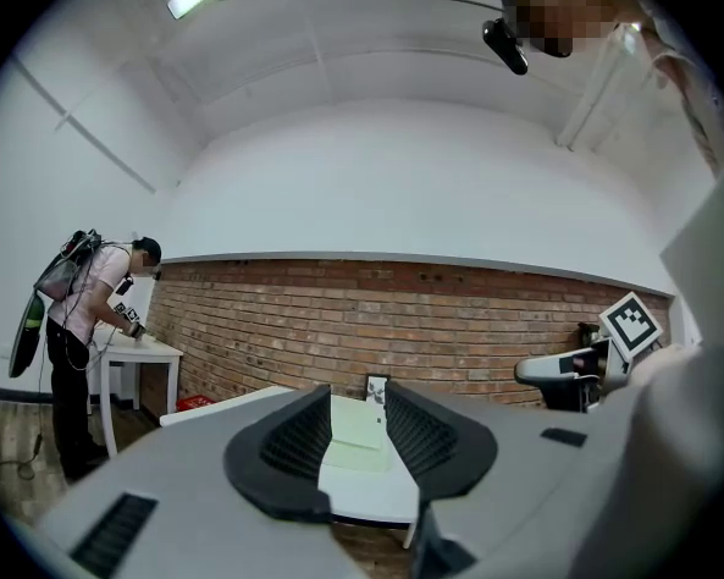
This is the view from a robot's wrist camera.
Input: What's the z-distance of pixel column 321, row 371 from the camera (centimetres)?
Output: 82.9 centimetres
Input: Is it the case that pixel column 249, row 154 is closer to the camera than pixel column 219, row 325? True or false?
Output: false
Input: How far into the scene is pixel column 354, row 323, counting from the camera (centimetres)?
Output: 88.2 centimetres
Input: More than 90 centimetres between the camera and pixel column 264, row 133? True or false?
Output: true
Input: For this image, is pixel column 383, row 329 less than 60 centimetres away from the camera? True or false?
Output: false
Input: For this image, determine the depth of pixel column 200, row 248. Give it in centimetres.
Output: 99.8 centimetres
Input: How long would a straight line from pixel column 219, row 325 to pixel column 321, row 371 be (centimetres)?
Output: 73.3 centimetres
